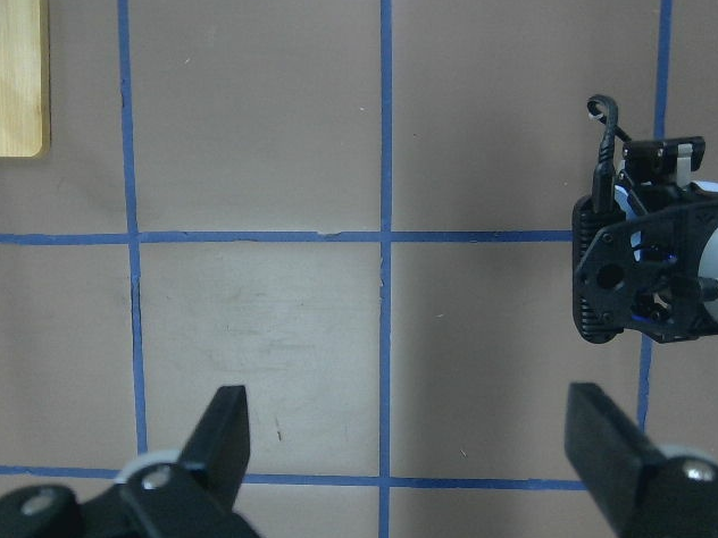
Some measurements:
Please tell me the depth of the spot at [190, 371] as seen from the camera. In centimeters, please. Approximately 52 centimeters.
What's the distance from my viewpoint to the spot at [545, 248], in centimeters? Approximately 48 centimeters.
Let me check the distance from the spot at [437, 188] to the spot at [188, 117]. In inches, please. Approximately 9 inches.
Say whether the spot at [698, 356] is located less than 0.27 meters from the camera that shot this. No.
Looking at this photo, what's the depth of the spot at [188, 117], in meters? Approximately 0.49 meters.
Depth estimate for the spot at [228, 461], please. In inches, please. Approximately 5 inches.
